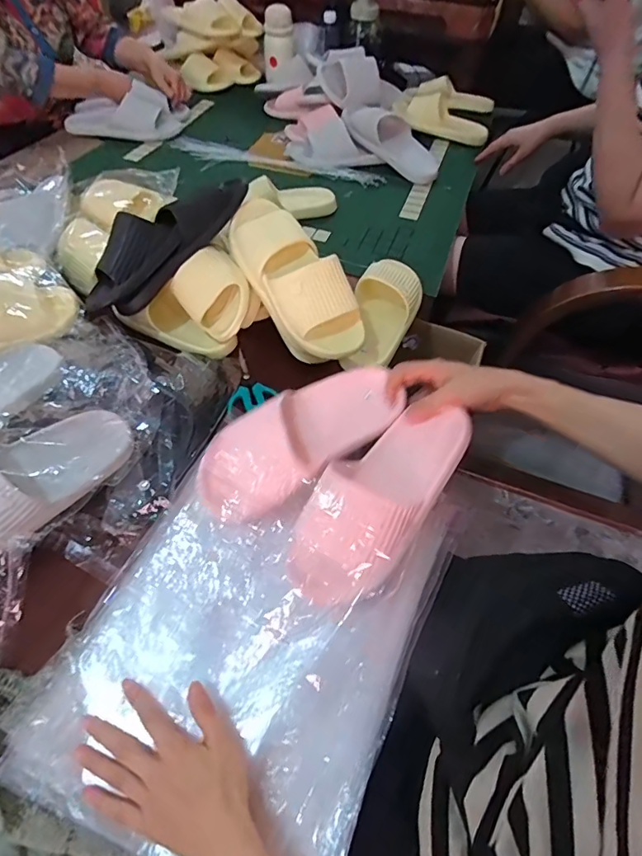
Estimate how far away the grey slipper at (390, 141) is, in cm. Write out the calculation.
Edge pixels: (344, 109), (436, 177)
Physical size parallel to the image plane ~ 26.6 cm
Size in pixels = sqrt((436 - 344)**2 + (177 - 109)**2) = 114 px
Focal length ~ 460 px
Depth = focal length * physical size / size in pixels = 460 * 26.6 / 114 = 107.3 cm
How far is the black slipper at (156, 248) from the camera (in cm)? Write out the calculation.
Edge pixels: (90, 318), (228, 181)
Physical size parallel to the image plane ~ 28.8 cm
Size in pixels = sqrt((228 - 90)**2 + (318 - 181)**2) = 194 px
Depth = focal length * physical size / size in pixels = 460 * 28.8 / 194 = 68.3 cm
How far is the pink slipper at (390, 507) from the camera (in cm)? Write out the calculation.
Edge pixels: (446, 410), (326, 606)
Physical size parallel to the image plane ~ 23.9 cm
Size in pixels = sqrt((446 - 326)**2 + (606 - 410)**2) = 230 px
Depth = focal length * physical size / size in pixels = 460 * 23.9 / 230 = 47.8 cm
